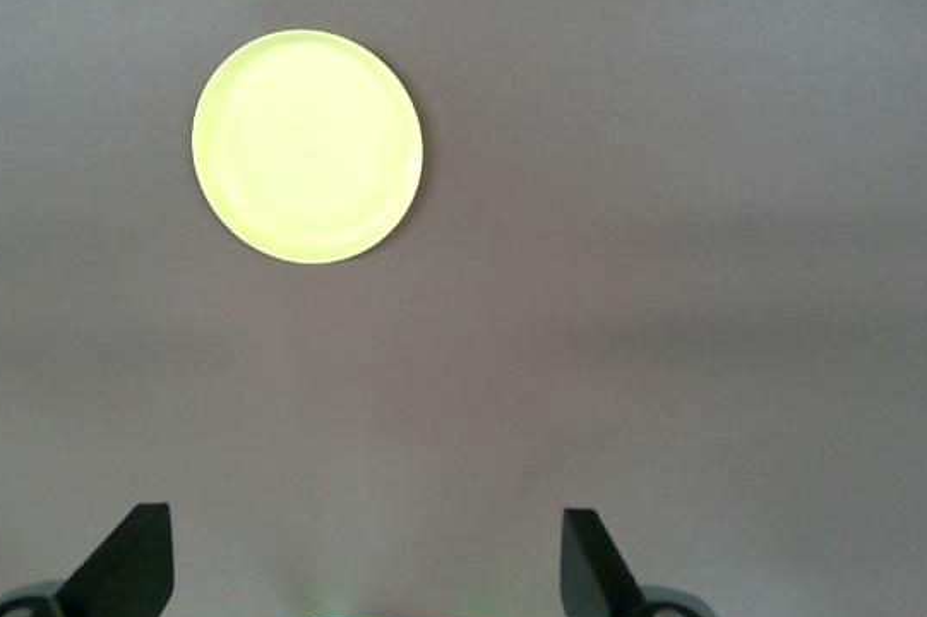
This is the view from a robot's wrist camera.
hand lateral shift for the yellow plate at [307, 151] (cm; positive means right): -8
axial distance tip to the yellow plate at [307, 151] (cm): 40
